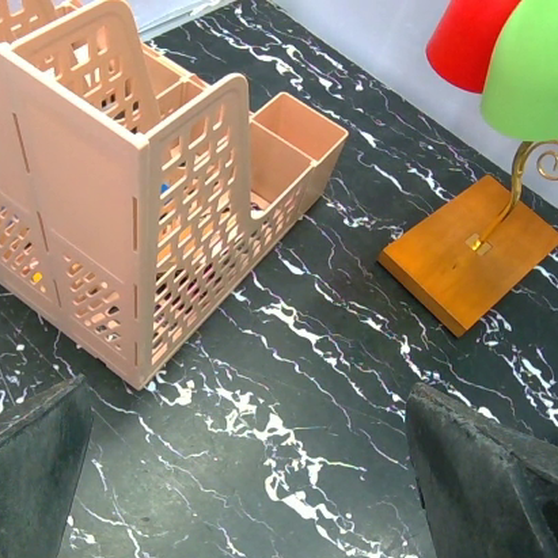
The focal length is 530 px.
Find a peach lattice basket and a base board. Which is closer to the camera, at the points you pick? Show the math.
Peach lattice basket: pixel (116, 186), depth ~ 25.3 cm
Base board: pixel (459, 281), depth ~ 55.7 cm
Comparison: 25.3 < 55.7
Answer: peach lattice basket
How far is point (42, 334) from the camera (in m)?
0.463
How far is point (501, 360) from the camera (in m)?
0.544
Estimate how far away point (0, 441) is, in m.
0.098
